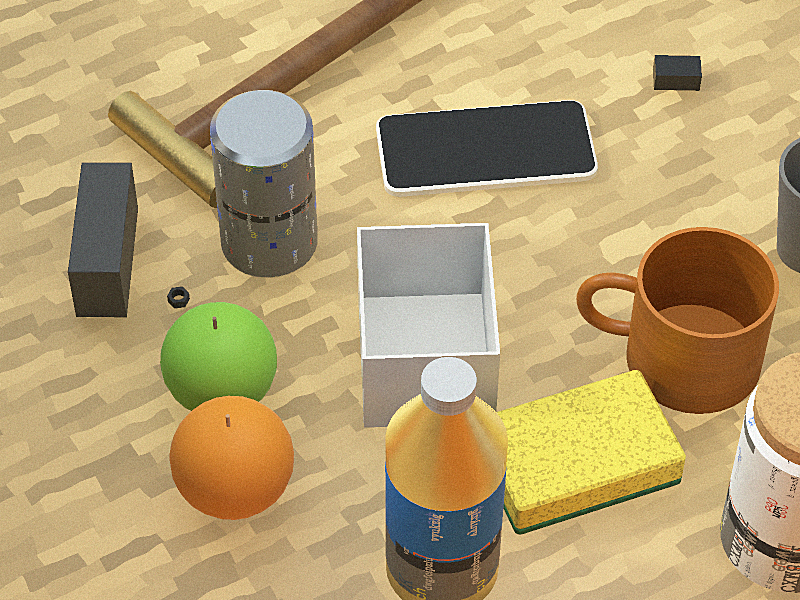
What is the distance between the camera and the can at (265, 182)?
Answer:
The distance from the camera to the can at (265, 182) is 4.6 feet.
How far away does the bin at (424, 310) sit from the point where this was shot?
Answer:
The bin at (424, 310) has a depth from the camera of 4.8 feet.
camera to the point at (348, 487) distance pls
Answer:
The distance between the lens and the point at (348, 487) is 4.5 feet.
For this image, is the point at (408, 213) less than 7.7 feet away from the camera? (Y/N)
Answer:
Y
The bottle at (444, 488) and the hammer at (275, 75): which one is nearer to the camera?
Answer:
From the camera's viewpoint, the closer of the bottle at (444, 488) and the hammer at (275, 75) is the bottle.
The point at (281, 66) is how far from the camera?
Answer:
From where the picture was taken, the point at (281, 66) is about 5.1 feet away.
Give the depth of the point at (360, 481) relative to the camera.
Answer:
The point at (360, 481) has a depth from the camera of 4.5 feet.
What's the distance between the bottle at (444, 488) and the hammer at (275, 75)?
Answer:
From the bottle at (444, 488) to the hammer at (275, 75) it is 1.5 feet.
